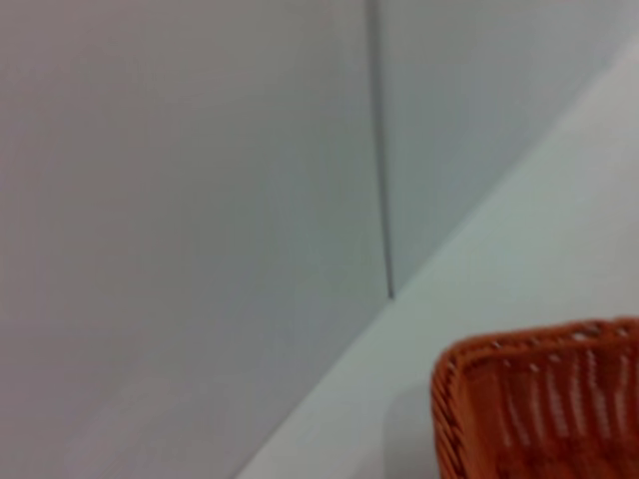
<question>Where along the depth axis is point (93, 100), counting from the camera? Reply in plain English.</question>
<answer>It's about 8.2in away.</answer>
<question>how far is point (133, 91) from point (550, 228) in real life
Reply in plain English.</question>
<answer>They're about 15.4in apart.</answer>
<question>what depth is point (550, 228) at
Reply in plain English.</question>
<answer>Around 19.9in.</answer>
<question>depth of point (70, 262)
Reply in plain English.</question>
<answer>I'd estimate 8.9in.</answer>
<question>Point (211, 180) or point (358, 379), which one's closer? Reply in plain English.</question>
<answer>It's point (211, 180).</answer>
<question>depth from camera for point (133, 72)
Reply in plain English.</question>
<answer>That's 8.5in.</answer>
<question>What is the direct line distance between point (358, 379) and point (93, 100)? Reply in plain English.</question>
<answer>Somewhere around 11.3in.</answer>
